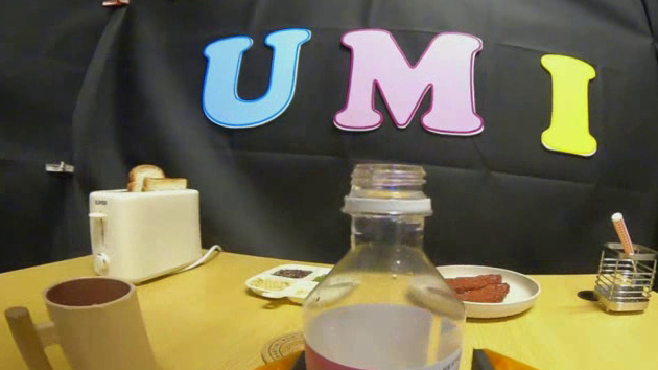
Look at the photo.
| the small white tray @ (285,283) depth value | 0.473 metres |
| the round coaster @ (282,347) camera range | 0.277 metres |
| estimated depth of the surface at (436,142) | 0.725 metres |
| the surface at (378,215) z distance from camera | 0.118 metres |
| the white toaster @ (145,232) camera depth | 0.505 metres |
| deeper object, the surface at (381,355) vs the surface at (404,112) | The surface at (404,112) |
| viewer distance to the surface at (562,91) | 0.657 metres |
